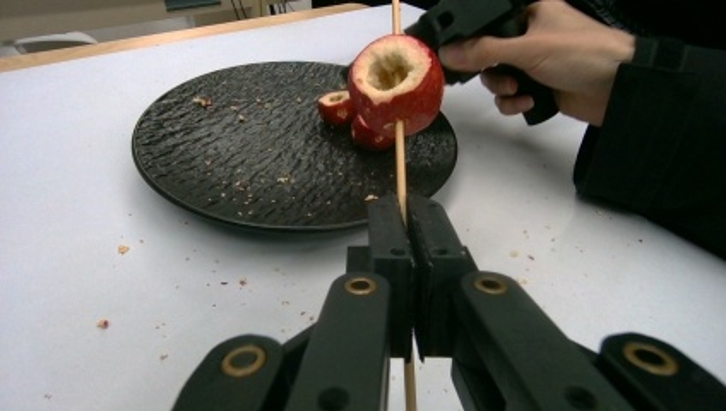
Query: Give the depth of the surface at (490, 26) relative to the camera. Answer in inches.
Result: Approximately 8.9 in.
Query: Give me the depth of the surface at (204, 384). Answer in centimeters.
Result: Approximately 5.2 cm.
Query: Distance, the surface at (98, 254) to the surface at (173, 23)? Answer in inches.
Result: Approximately 57.9 in.
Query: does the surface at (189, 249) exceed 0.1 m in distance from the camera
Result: Yes.
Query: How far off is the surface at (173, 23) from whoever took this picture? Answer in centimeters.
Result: Approximately 135.2 cm.
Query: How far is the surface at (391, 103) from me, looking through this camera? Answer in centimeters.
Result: Approximately 10.3 cm.
